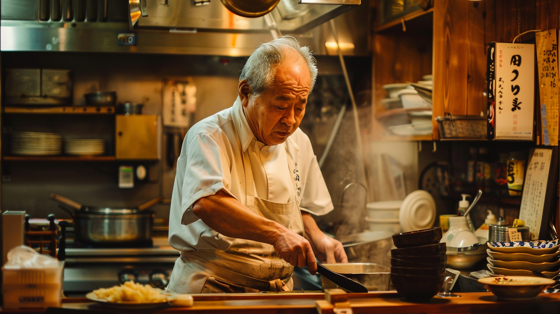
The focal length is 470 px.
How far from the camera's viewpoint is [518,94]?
2387 millimetres

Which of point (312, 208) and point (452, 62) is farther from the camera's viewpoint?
point (452, 62)

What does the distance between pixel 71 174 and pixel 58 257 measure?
7.43 feet

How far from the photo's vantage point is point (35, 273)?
1.24 meters

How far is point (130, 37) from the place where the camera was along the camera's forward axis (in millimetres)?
3590

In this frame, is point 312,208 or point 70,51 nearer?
point 312,208

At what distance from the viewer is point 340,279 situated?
59.6 inches

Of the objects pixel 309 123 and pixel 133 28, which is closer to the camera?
pixel 133 28

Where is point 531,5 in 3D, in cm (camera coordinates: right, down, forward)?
(131, -79, 247)

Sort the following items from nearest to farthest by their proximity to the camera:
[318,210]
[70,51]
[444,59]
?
[318,210] < [444,59] < [70,51]

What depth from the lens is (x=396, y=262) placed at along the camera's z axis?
4.65ft

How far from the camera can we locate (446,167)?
3.34 metres

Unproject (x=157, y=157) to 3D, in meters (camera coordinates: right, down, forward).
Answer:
(-1.01, 0.01, 3.92)

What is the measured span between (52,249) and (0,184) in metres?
0.27

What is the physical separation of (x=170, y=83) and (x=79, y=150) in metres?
0.94

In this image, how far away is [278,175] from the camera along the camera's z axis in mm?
1949

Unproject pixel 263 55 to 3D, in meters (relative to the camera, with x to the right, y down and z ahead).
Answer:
(-0.06, -0.38, 1.75)

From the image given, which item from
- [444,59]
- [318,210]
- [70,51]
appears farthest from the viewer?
[70,51]

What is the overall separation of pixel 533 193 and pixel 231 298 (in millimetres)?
1753

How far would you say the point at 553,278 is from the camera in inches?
75.6

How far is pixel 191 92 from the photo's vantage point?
4.16m

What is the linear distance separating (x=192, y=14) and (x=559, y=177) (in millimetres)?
2077

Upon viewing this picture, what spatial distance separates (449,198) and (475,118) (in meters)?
0.91
